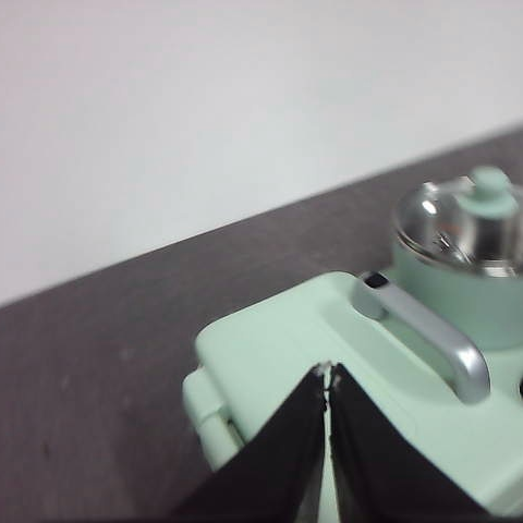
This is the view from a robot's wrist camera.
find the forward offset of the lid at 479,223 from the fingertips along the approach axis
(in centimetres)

31.0 cm.

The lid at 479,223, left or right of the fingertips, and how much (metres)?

Right 0.131 m.

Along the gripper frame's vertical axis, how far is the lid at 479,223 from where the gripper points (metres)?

Down 0.048 m.

